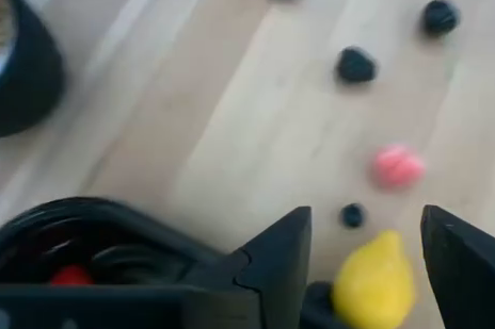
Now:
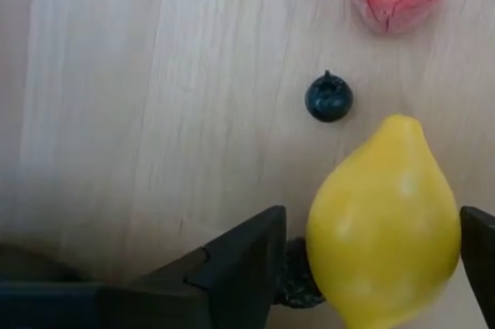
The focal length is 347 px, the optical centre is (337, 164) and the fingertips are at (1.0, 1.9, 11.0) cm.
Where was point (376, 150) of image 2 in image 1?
[378, 245]
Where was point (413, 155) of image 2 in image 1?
[396, 251]
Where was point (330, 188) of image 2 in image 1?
[352, 262]
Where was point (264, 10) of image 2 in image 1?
[326, 166]
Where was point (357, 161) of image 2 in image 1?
[365, 252]
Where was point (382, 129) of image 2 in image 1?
[382, 236]
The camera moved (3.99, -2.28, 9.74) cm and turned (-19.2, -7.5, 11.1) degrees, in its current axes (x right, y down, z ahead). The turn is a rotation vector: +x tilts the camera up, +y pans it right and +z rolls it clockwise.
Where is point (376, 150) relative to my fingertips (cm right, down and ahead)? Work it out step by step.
In image 1: (378, 245)
Lens distortion: small
With the camera's turn undone = (378, 245) rotated by (19.2, 7.5, -11.1) degrees = (428, 114)
Disparity in x = 428 - 376 = 52 px
Pixels from centre = 428 - 337 = 91 px
Depth = (focal length * move right - pixels from centre * move ahead) / disparity = (347 * 3.99 - 91 * 9.74) / 52 = (1384.53 - 886.34) / 52 = 498.19 / 52 = 9.6 cm
Right of the camera = (x - centre x) * depth / focal length = (376 - 337) * 9.6 / 347 = 1.1 cm
Down from the camera = (y - centre y) * depth / focal length = (150 - 164) * 9.6 / 347 = -0.4 cm
Offset = (right, down, depth) - fingertips = (1.1, -0.4, 9.6) - (1.0, 1.9, 11.0) = (0.1, -2.3, -1.4) cm
Between the fingers? no
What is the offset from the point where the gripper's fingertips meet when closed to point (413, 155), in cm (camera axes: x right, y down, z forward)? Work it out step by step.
In image 1: (396, 251)
Lens distortion: small
With the camera's turn undone = (396, 251) rotated by (19.2, 7.5, -11.1) degrees = (447, 117)
Disparity in y = 117 - 155 = -38 px
Pixels from centre = 117 - 164 = -47 px
Depth = (focal length * move down - pixels from centre * move ahead) / disparity = (347 * (-2.28) - (-47) * 9.74) / (-38) = (-791.16 - (-457.78)) / (-38) = -333.38 / (-38) = 8.8 cm
Right of the camera = (x - centre x) * depth / focal length = (413 - 337) * 8.8 / 347 = 1.9 cm
Down from the camera = (y - centre y) * depth / focal length = (155 - 164) * 8.8 / 347 = -0.2 cm
Offset = (right, down, depth) - fingertips = (1.9, -0.2, 8.8) - (1.0, 1.9, 11.0) = (0.9, -2.1, -2.2) cm
Between the fingers? no
